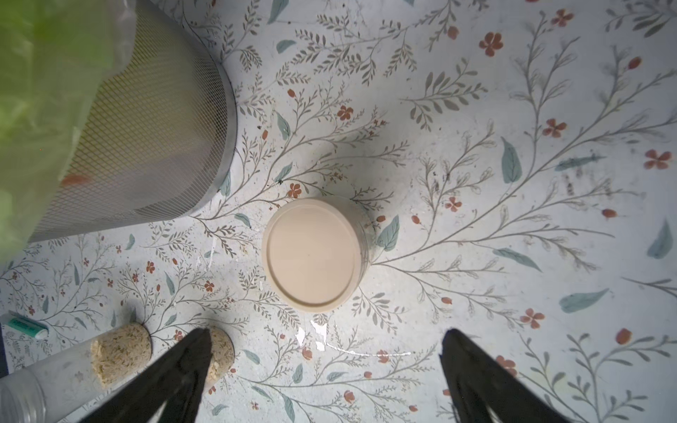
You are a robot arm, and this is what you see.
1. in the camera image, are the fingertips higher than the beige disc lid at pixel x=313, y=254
No.
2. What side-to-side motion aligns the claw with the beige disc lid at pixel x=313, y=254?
0.012 metres left, approximately.
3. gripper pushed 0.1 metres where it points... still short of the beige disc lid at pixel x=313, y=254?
No
